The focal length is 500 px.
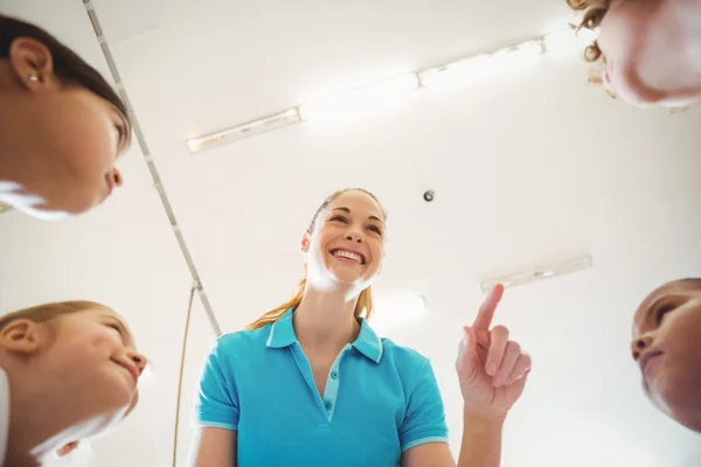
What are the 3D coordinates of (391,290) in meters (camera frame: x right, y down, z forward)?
(0.20, 0.27, 2.38)

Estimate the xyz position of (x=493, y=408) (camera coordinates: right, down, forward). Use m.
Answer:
(0.22, 0.27, 0.75)

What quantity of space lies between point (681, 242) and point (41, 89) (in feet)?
8.52

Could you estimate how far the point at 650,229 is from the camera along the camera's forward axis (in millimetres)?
2303

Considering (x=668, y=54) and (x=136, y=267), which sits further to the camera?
(x=136, y=267)

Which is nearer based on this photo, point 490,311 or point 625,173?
point 490,311

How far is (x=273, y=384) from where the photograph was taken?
0.92 m

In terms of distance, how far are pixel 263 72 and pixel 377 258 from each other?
1.02 meters

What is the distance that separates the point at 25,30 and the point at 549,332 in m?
2.53

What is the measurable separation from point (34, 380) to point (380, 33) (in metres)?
1.53

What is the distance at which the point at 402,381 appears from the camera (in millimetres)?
1027

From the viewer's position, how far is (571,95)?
1.97 m

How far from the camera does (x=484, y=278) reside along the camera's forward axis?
7.79 ft

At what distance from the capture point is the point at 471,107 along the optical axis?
1.95 metres

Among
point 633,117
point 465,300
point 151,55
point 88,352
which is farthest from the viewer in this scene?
point 465,300

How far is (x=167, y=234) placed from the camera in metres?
2.10

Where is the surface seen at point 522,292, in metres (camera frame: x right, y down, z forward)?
(0.84, 0.29, 2.42)

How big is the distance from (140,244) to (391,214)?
1084 millimetres

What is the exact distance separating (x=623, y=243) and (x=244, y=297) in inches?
70.7

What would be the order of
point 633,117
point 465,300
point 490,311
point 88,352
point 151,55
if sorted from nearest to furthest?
point 88,352 → point 490,311 → point 151,55 → point 633,117 → point 465,300

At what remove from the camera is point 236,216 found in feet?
6.92

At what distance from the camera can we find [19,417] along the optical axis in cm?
51
